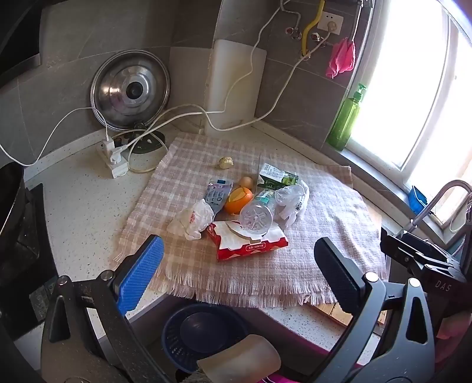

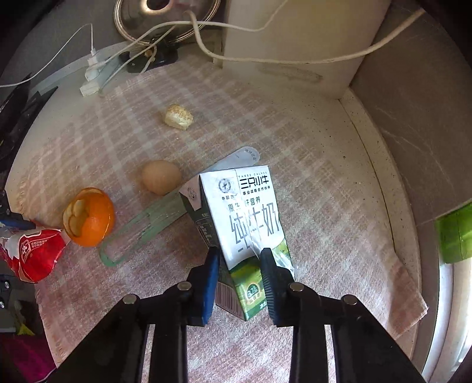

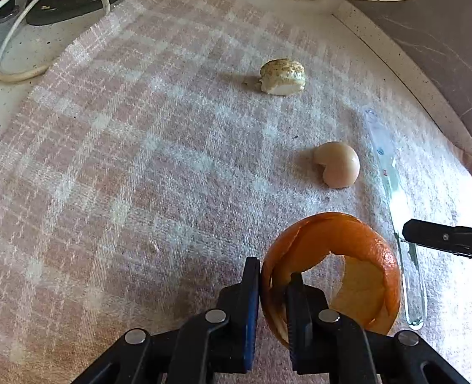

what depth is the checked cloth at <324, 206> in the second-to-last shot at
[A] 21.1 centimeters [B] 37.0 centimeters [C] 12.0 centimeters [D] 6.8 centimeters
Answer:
[A] 21.1 centimeters
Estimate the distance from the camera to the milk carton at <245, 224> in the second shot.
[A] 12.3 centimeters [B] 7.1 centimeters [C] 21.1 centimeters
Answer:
[A] 12.3 centimeters
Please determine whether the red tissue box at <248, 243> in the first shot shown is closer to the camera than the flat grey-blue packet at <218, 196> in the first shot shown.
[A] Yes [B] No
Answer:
[A] Yes
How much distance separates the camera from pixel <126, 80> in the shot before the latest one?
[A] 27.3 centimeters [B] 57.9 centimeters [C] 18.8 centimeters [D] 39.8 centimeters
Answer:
[A] 27.3 centimeters
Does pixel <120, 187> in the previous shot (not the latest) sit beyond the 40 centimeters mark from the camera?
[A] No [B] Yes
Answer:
[A] No
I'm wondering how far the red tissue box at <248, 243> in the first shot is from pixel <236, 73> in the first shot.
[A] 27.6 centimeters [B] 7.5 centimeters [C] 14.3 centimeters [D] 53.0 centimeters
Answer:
[D] 53.0 centimeters
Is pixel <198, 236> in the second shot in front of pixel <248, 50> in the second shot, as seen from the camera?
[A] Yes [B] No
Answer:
[A] Yes
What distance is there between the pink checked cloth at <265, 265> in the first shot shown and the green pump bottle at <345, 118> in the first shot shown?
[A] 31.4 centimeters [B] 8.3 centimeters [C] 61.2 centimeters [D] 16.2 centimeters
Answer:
[C] 61.2 centimeters
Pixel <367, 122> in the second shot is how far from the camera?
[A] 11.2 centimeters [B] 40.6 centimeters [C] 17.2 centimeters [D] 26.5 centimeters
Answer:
[D] 26.5 centimeters
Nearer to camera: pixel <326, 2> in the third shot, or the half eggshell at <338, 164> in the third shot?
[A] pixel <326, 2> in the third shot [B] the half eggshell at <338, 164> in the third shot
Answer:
[B] the half eggshell at <338, 164> in the third shot
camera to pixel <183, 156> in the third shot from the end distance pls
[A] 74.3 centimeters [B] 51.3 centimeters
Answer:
[B] 51.3 centimeters
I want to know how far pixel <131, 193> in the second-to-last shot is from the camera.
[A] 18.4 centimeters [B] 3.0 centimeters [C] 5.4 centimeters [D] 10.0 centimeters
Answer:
[A] 18.4 centimeters
